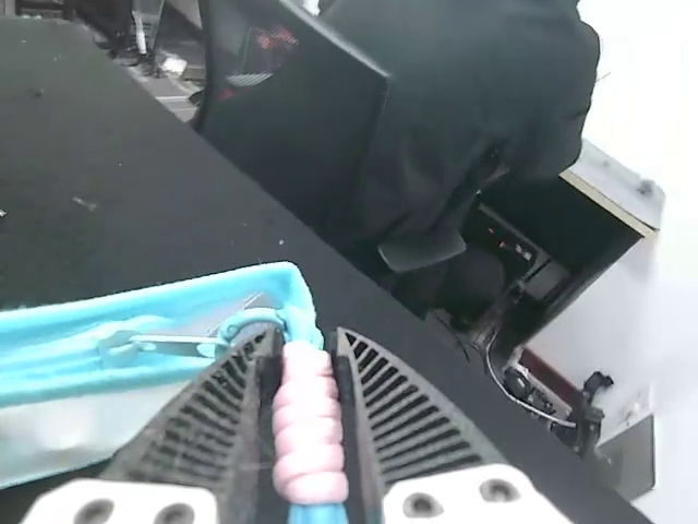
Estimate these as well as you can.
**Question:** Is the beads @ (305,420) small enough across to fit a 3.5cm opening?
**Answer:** Yep.

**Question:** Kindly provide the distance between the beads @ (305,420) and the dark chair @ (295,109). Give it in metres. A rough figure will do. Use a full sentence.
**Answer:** The dark chair @ (295,109) lies at a distance from the beads @ (305,420) of about 0.61m.

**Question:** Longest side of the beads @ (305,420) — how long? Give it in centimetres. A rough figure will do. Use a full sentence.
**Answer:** The estimated length of the beads @ (305,420) is 4cm.

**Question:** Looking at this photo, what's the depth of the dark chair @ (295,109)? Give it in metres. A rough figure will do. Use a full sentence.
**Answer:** Looking through the camera, the dark chair @ (295,109) is about 0.67m away.

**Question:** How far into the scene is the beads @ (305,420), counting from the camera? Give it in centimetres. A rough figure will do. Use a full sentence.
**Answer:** In camera coordinates, the beads @ (305,420) has a depth of 11cm.

